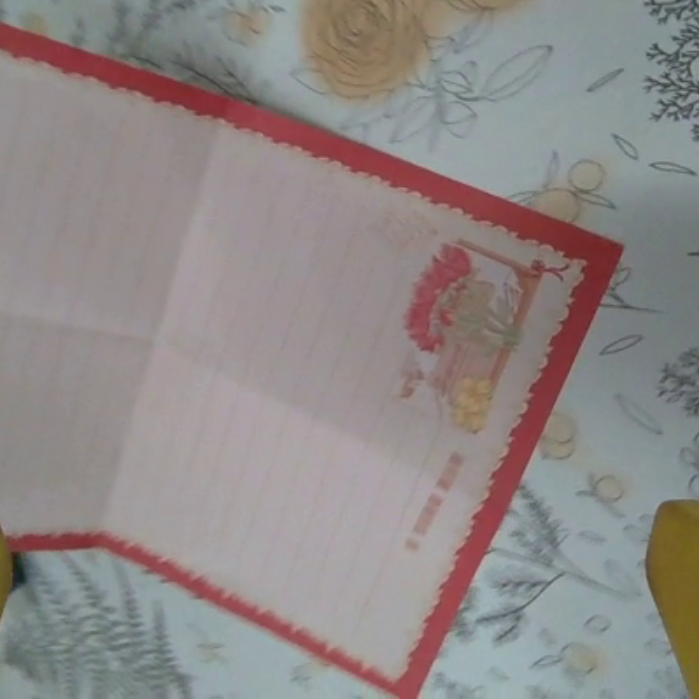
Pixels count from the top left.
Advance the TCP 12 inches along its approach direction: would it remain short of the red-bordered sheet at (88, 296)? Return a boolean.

false

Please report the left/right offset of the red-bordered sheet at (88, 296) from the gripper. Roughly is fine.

Looks like 3 inches to the left.

